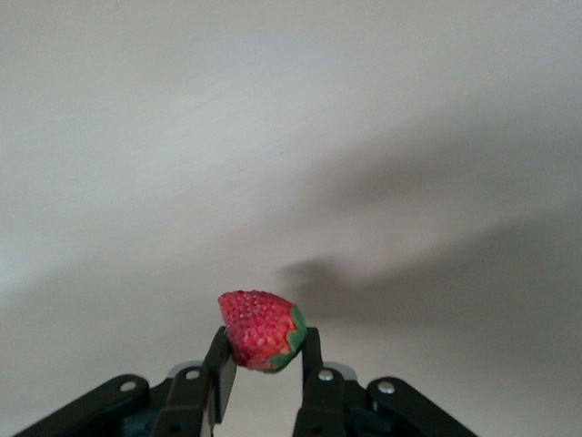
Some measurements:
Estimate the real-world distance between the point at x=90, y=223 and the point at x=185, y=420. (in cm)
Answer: 16.9 centimetres
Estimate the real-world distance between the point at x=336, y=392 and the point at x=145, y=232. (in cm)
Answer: 15.4 centimetres
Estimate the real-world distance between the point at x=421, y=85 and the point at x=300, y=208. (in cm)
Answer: 8.7 centimetres
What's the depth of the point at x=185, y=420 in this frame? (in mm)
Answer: 89 millimetres
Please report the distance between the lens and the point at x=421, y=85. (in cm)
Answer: 17.3 centimetres
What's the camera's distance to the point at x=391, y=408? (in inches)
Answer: 3.9 inches
